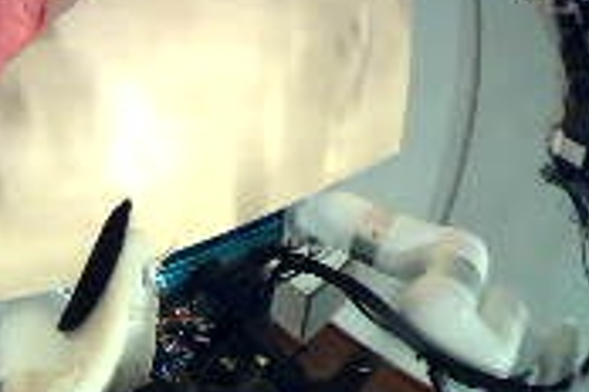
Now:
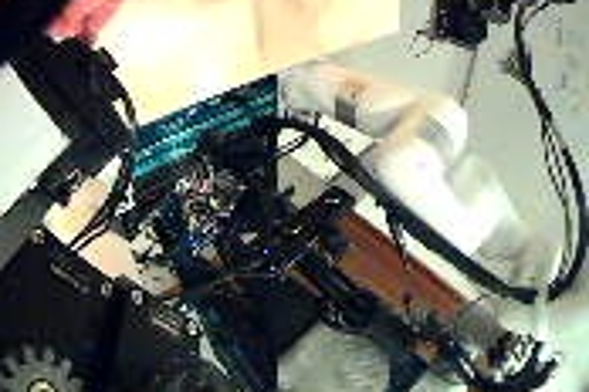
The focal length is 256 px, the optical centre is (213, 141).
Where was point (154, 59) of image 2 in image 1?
[160, 186]
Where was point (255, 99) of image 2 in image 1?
[258, 227]
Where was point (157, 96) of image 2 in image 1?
[156, 231]
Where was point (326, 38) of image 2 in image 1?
[342, 164]
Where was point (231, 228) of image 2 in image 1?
[210, 356]
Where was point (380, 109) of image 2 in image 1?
[405, 249]
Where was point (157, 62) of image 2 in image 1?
[164, 190]
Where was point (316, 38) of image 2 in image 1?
[333, 164]
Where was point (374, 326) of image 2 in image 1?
out of view
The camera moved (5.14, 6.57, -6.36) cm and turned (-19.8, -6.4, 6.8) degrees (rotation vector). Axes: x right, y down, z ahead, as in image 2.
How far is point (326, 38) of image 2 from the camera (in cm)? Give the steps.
Match in image 1: (342, 164)
Lens distortion: too large to triangulate
Estimated depth ~ 43.8 cm
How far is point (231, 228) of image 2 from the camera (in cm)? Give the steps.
Match in image 1: (210, 356)
Lens distortion: too large to triangulate
Estimated depth ~ 71.6 cm
